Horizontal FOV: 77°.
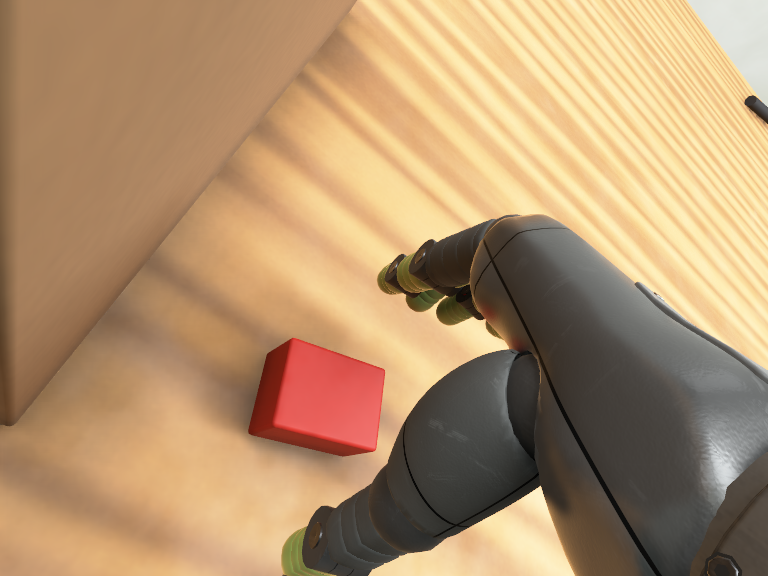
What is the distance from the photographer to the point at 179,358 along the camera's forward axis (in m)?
0.21

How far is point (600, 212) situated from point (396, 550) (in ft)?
1.53

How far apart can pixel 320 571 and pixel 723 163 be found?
3.270ft

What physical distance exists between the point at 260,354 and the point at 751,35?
11.703 ft

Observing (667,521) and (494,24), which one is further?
(494,24)

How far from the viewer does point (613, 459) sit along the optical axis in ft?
0.23

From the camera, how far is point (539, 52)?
0.56 meters

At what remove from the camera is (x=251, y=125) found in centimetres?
24.4

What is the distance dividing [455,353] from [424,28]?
29.7cm

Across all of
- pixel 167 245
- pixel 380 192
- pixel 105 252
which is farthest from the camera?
pixel 380 192

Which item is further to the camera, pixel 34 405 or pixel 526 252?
pixel 34 405

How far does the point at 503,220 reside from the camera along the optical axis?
13.6cm

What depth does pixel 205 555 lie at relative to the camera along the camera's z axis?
0.19 metres

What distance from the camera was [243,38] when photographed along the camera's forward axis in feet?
0.30

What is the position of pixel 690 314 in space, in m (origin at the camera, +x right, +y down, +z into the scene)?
(0.347, 0.030, 0.547)

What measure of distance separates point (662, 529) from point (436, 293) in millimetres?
160

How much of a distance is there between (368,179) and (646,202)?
424mm

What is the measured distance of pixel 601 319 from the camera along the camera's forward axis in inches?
3.54

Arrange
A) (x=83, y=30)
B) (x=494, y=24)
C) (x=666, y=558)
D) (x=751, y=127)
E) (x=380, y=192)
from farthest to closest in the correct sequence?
1. (x=751, y=127)
2. (x=494, y=24)
3. (x=380, y=192)
4. (x=666, y=558)
5. (x=83, y=30)

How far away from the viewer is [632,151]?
0.62 m

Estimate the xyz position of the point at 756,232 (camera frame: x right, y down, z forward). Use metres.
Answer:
(0.636, -0.095, 0.825)

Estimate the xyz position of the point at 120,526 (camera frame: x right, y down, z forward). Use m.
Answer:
(-0.098, 0.089, 0.180)

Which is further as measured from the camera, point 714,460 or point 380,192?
point 380,192
